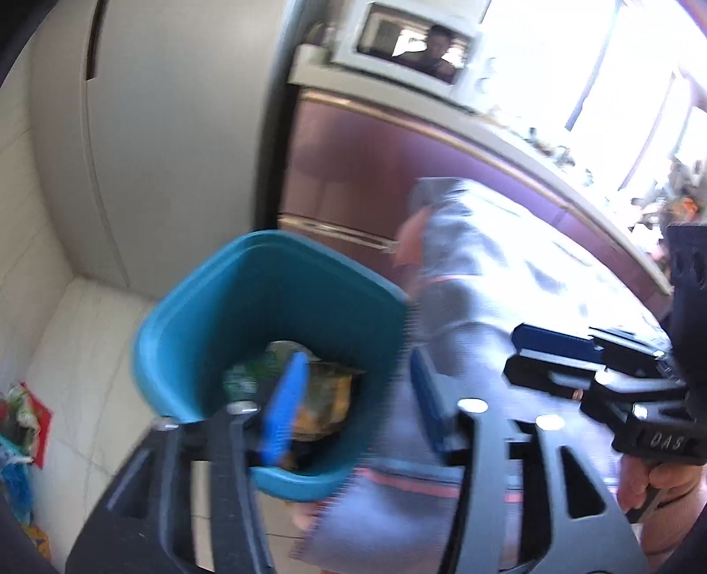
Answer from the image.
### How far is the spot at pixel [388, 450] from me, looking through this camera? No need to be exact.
About 13 centimetres

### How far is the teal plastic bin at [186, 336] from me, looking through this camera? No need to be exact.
About 20 centimetres

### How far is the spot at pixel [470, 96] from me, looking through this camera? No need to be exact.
About 56 centimetres

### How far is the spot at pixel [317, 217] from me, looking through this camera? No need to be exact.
About 66 centimetres

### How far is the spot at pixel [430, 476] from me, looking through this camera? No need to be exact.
About 11 centimetres

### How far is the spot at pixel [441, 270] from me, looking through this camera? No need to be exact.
About 23 centimetres

